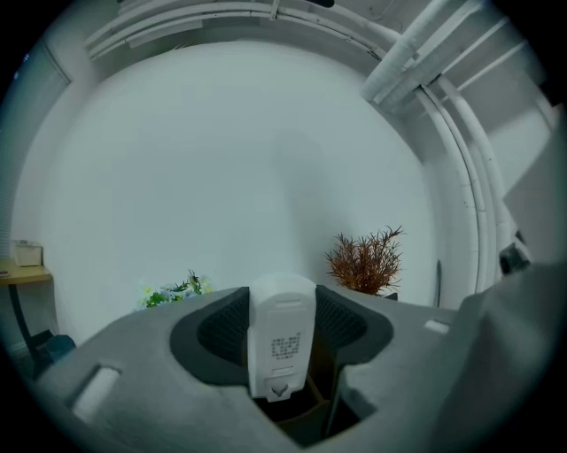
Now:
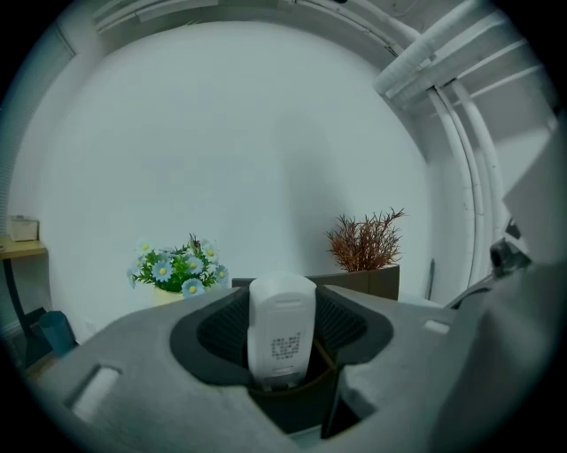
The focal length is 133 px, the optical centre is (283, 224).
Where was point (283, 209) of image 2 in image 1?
[280, 235]
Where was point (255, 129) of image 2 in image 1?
[246, 156]
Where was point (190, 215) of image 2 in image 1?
[189, 248]
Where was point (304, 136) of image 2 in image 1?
[295, 158]
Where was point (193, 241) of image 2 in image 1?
[192, 278]
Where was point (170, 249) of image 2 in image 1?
[171, 286]
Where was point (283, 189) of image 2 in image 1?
[278, 215]
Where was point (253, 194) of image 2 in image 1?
[249, 223]
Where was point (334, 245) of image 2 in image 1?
[334, 267]
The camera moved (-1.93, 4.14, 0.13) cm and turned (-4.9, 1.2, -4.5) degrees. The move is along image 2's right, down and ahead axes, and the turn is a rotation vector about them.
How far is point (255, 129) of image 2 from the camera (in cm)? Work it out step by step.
Same point in image 1: (246, 156)
Lens distortion: too large to triangulate
Depth ≈ 36.8 cm
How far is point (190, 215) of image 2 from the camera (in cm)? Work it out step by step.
Same point in image 1: (189, 248)
Lens distortion: too large to triangulate
Depth ≈ 30.7 cm
